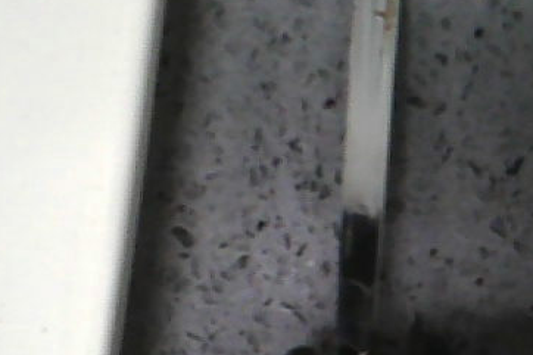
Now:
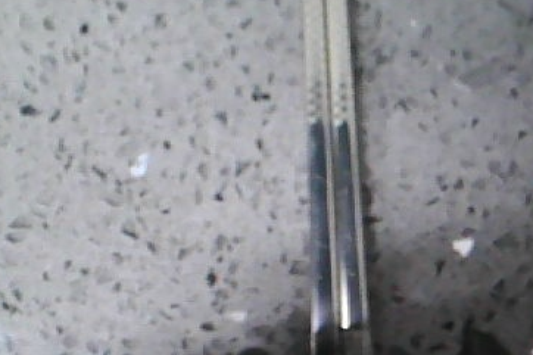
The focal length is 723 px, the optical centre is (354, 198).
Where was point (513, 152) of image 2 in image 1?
out of view
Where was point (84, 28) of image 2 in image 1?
[478, 32]
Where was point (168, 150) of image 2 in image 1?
out of view
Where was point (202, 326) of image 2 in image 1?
out of view
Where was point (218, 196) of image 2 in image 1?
out of view
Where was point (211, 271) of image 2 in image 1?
out of view
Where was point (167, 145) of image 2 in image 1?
out of view
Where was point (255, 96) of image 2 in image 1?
out of view
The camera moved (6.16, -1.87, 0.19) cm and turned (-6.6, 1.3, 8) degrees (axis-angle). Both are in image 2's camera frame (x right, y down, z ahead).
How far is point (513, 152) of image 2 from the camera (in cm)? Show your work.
Match in image 1: out of view, so can't triangulate
Depth by eye ≈ 12.6 cm
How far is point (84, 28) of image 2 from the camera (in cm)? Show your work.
Match in image 1: (478, 32)
Lens distortion: small
Corrected for the turn = (478, 32) rotated by (6.6, -1.3, -8) degrees = (434, -73)
Parallax in x = 434 - 84 = 350 px
Pixels from centre = 434 - 354 = 80 px
Depth = (focal length * move right - pixels from centre * move ahead) / parallax = (723 * 6.16 - 80 * 0.19) / 350 = (4453.68 - 15.2) / 350 = 4438.48 / 350 = 12.7 cm
